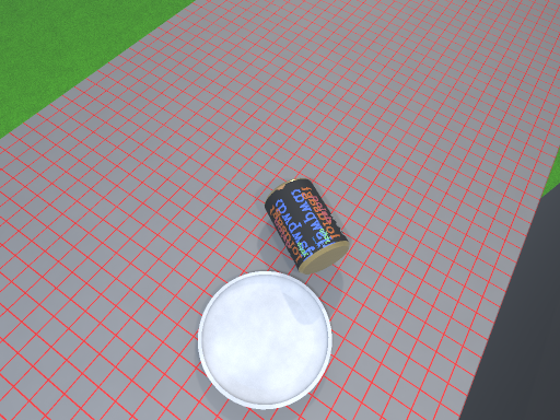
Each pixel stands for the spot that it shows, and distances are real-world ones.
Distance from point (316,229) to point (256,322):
5.4 inches
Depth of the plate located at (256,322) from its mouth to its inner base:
0.4 inches
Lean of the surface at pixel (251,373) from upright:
90°
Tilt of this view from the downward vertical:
30°
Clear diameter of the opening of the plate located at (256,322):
6.0 inches
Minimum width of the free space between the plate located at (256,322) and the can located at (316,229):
0.4 inches
